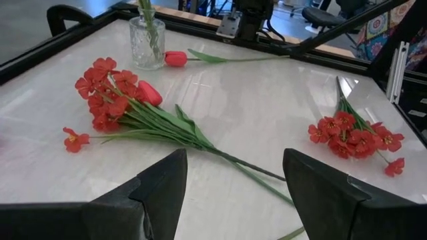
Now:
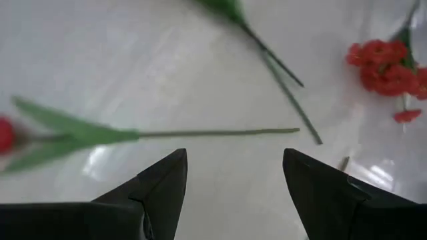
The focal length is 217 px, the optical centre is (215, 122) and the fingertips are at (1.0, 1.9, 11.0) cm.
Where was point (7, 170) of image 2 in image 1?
out of view
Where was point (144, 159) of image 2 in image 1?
out of view
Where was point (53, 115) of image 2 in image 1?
out of view
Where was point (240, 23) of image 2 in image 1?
[206, 148]
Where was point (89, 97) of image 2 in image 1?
out of view
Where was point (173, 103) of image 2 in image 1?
out of view
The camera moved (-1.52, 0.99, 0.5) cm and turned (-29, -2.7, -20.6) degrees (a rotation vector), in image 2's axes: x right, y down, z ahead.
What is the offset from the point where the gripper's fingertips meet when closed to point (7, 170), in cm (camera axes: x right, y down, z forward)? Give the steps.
Same point in image 1: out of view, so can't triangulate
Depth ≈ 16.7 cm
Right of the camera ≈ -16.2 cm
Down from the camera ≈ 3.8 cm
Offset = (right, down, depth) - fingertips = (-16.2, 3.8, 16.7) - (1.0, 1.9, 11.0) = (-17.2, 1.9, 5.7) cm
Between the fingers? no
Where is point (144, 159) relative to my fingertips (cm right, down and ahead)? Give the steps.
Same point in image 1: out of view, so can't triangulate
Depth ≈ 20.6 cm
Right of the camera = (x - centre x) * depth / focal length = (144 - 215) * 20.6 / 217 = -6.7 cm
Down from the camera = (y - centre y) * depth / focal length = (159 - 122) * 20.6 / 217 = 3.5 cm
Offset = (right, down, depth) - fingertips = (-6.7, 3.5, 20.6) - (1.0, 1.9, 11.0) = (-7.7, 1.6, 9.6) cm
Between the fingers? no
